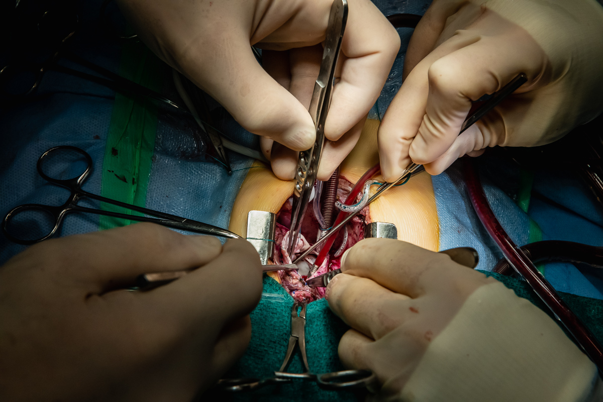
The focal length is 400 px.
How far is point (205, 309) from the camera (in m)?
0.14
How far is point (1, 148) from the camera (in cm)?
19.5
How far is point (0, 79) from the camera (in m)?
0.20
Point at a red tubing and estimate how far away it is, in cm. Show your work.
Position in the image: (344, 214)
Edge pixels: (315, 265), (378, 163)
Apparent span = √((378 − 315)² + (265 − 163)²) = 120 px
True span ≈ 7.4 cm
Distance = focal length × true span / apparent span = 400 × 7.4 / 120 = 24.7 cm
